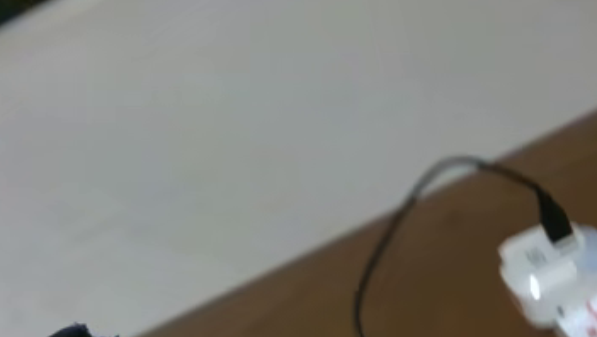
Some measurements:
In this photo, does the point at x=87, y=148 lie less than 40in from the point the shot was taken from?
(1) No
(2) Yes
2
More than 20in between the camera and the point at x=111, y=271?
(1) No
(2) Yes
2
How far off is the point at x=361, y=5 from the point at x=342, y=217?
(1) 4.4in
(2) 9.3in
2
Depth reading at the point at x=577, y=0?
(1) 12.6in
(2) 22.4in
2
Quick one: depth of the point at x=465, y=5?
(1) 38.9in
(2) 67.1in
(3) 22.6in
3
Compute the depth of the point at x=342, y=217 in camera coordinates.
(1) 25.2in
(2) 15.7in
1
